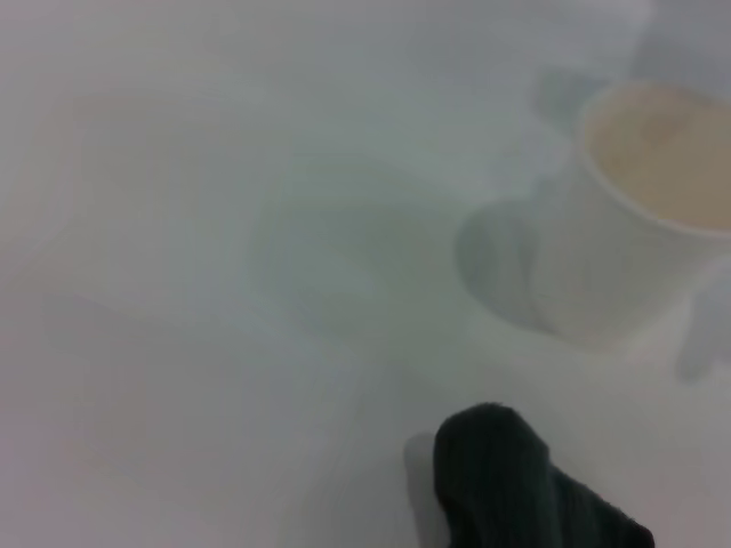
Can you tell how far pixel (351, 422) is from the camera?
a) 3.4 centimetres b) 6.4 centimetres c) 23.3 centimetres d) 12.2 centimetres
c
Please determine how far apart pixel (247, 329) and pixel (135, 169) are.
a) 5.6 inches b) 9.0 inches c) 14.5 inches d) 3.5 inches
d
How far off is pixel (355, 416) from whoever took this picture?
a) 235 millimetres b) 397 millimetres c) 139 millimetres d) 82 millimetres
a
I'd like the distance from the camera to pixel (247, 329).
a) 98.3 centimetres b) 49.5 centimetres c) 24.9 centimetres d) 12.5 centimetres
c
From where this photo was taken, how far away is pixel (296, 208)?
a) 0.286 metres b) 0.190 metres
a
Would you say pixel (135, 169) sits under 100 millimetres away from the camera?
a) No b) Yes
a
